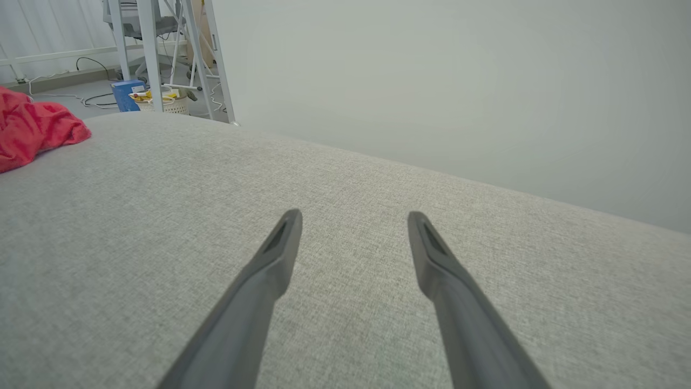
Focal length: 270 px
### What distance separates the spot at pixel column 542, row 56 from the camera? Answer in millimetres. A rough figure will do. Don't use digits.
three hundred fifty millimetres

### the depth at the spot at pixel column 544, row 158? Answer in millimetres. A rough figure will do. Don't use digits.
four hundred eight millimetres

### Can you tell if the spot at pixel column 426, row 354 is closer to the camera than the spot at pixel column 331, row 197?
yes

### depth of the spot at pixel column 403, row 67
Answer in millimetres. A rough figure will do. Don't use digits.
four hundred forty-six millimetres

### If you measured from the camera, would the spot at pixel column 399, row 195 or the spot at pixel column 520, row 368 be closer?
the spot at pixel column 520, row 368

